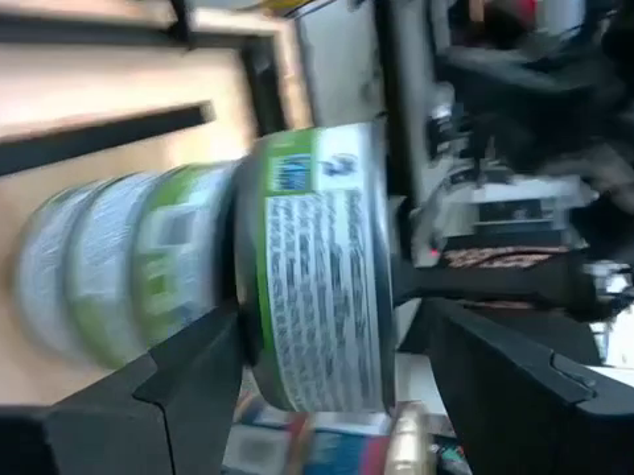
Q: Is the gap between the camera and pixel (x=99, y=205) smaller than 23cm?
A: Yes
B: No
A: A
Q: Is the gap between the camera and pixel (x=36, y=186) smaller than 9cm?
A: Yes
B: No
A: B
Q: Is the gap between the camera and pixel (x=620, y=242) smaller than 51cm?
A: Yes
B: No
A: A
Q: Is the gap between the camera and pixel (x=210, y=24) smaller than 90cm?
A: No
B: Yes
A: B
